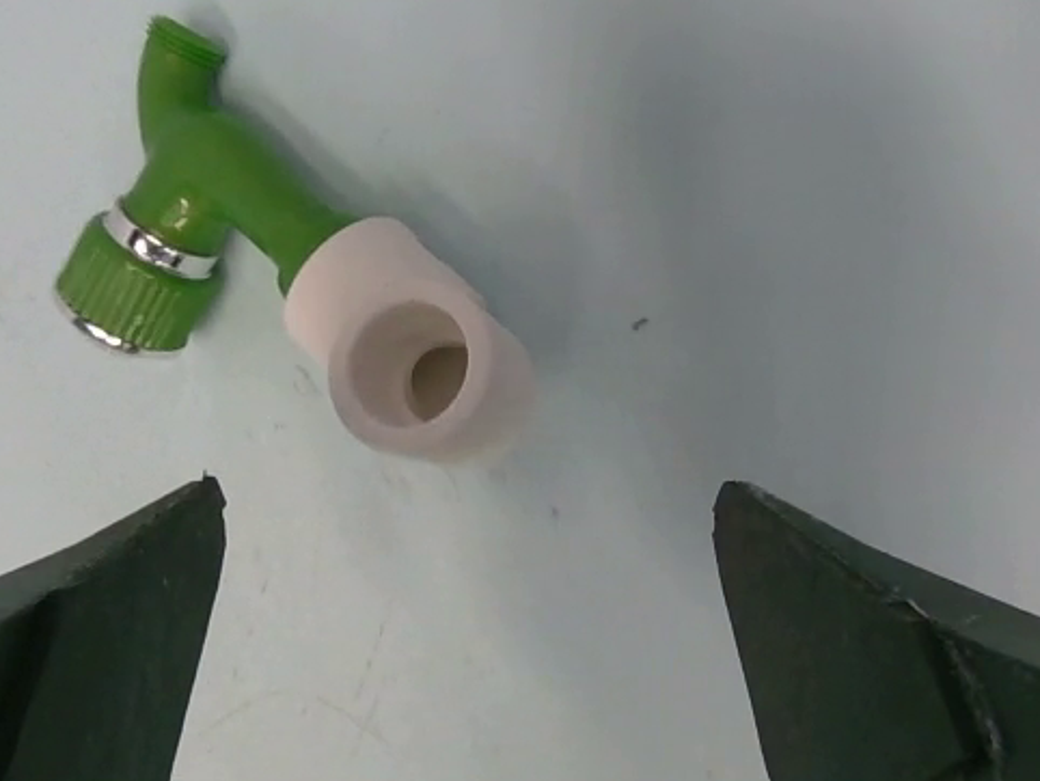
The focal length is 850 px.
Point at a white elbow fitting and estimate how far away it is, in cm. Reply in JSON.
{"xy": [430, 382], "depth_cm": 17.7}
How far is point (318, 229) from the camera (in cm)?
19.9
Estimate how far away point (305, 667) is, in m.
0.25
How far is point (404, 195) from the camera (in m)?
0.22
